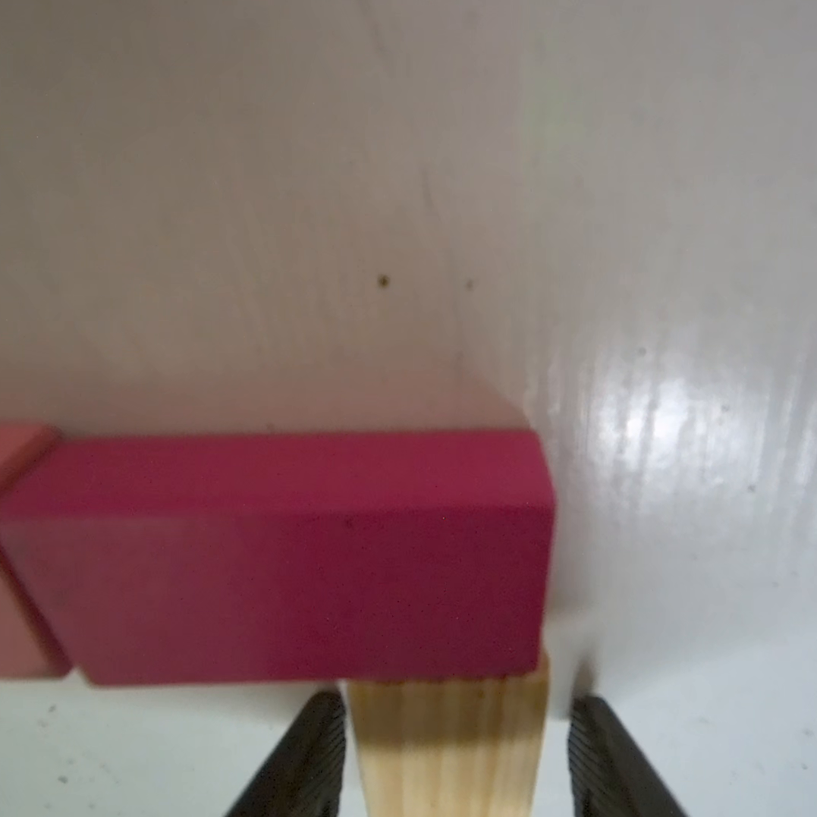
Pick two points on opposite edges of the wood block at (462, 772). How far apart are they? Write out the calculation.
True size ~ 2.9 cm
Opposite edges: (363, 790), (539, 760)
Size in the image = sqrt((539 - 363)**2 + (790 - 760)**2) = 179 px
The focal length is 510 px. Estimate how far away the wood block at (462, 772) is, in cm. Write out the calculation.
Distance = focal length * true size / size in the image = 510 * 2.9 / 179 = 8.3 cm
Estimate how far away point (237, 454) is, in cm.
6.0
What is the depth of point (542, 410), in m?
0.065
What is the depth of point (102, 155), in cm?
4.9
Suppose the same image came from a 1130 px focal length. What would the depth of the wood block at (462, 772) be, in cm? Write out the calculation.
Distance = focal length * true size / size in the image = 1130 * 2.9 / 179 = 18.3 cm
